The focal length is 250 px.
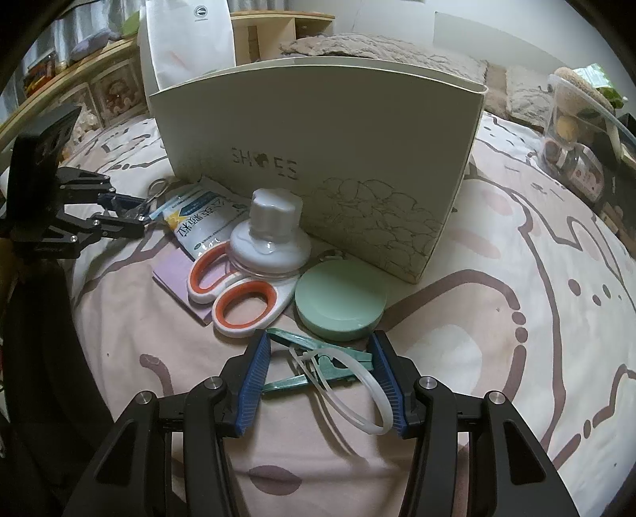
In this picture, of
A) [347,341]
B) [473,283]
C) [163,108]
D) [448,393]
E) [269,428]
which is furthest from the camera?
[163,108]

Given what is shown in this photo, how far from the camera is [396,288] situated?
143 millimetres

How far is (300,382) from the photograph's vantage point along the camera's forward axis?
0.331 feet

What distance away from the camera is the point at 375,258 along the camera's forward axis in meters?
0.15

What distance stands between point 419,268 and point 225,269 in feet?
0.38

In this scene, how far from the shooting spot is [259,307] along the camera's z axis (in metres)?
0.13

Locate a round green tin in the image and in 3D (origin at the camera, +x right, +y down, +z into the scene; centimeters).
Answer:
[340,306], at (1.0, 1.7, 12.2)

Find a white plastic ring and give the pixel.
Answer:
(358, 390)

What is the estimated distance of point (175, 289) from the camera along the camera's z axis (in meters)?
0.14

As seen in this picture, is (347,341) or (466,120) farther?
(347,341)

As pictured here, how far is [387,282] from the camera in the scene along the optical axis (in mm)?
146

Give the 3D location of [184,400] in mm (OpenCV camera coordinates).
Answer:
(-46, 43, 65)

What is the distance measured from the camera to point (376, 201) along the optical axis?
0.396 ft

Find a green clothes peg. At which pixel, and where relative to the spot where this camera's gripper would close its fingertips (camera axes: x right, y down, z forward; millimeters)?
(318,366), offset (-2, 4, -27)

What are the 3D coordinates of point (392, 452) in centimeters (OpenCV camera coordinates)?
(3.1, 7.7, 8.2)

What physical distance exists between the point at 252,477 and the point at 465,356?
0.12 meters

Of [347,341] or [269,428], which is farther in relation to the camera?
[347,341]

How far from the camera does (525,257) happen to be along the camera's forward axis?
0.16 metres

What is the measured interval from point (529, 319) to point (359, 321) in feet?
0.41

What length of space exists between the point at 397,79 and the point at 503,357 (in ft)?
0.49
